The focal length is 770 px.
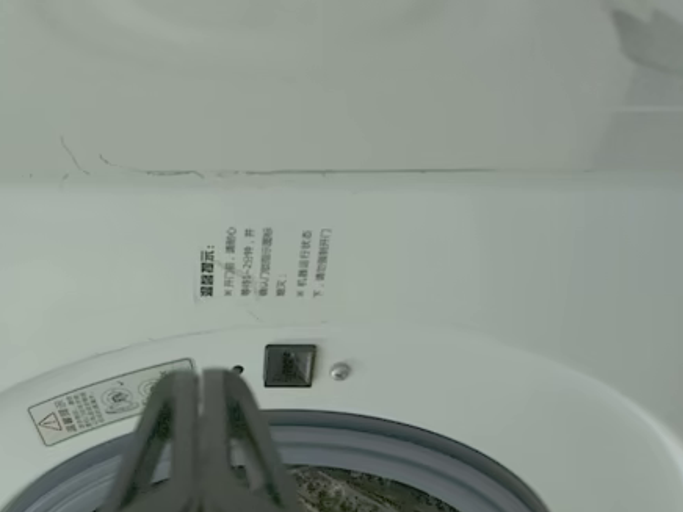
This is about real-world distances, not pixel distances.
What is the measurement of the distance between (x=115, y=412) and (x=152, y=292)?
8.5 centimetres

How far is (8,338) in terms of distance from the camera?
283 millimetres

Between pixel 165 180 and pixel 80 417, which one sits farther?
pixel 80 417

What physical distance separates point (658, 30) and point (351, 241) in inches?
9.92

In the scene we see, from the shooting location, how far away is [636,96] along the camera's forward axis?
1.171 ft

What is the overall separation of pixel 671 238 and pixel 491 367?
0.087 m

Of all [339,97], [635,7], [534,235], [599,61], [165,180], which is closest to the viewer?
[165,180]

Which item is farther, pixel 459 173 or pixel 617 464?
pixel 617 464

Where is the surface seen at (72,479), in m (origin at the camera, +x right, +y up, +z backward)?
(-0.130, -0.108, -0.355)

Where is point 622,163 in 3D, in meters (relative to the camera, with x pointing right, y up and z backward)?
(0.095, 0.031, -0.295)

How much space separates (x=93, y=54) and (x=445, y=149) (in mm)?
176

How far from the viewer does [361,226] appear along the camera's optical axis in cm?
28.2

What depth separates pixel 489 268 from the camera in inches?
11.78

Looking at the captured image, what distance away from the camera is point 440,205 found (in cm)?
28.2

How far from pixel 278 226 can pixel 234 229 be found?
15 mm

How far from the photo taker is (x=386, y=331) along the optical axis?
1.009 feet

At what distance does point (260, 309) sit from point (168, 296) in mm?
35

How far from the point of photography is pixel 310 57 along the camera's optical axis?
14.77 inches

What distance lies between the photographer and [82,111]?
0.982 feet

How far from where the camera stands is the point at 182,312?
28.9 centimetres

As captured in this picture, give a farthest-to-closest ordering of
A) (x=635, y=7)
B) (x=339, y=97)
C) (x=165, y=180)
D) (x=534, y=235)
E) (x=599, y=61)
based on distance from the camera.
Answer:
1. (x=635, y=7)
2. (x=599, y=61)
3. (x=339, y=97)
4. (x=534, y=235)
5. (x=165, y=180)

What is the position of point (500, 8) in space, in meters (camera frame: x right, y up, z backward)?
(0.084, 0.135, -0.469)

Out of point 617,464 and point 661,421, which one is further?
point 617,464
